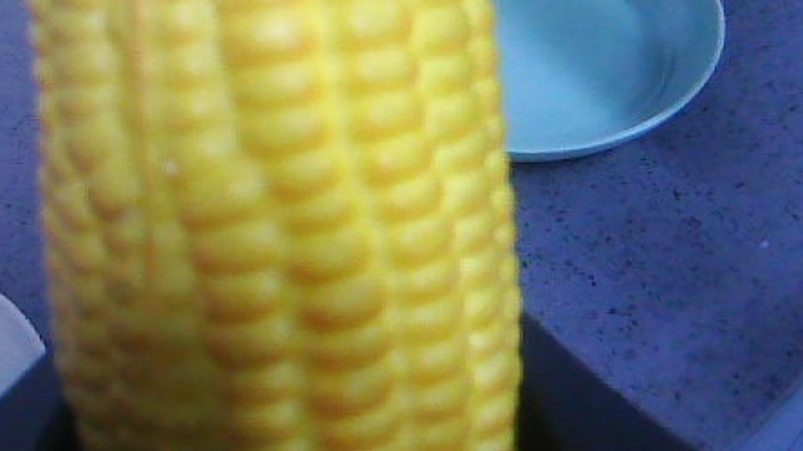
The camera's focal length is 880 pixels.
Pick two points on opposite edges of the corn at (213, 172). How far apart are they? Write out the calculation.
Real size ≈ 4.3 cm
Edge pixels: (42, 185), (500, 151)
Apparent size = √((500 - 42)² + (185 - 151)²) = 459 px
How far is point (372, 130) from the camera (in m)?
0.073
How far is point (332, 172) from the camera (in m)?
0.073
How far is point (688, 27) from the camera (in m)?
0.455
